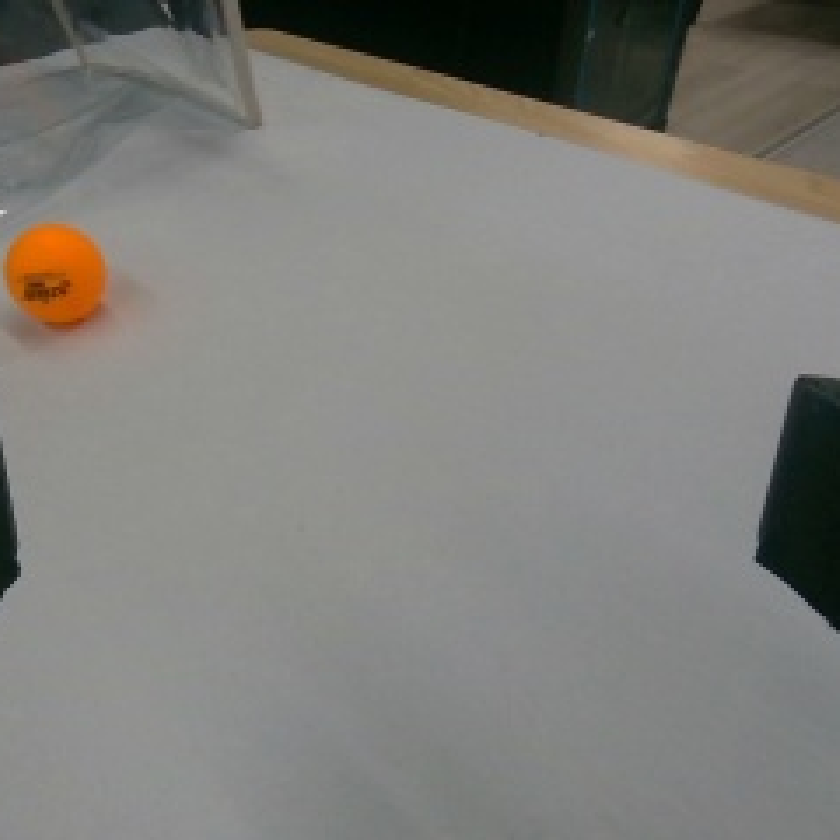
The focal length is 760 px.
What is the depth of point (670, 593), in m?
0.209
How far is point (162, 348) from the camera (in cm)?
30.7
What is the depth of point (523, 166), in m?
0.422
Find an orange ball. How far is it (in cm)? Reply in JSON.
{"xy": [57, 264], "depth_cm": 30.0}
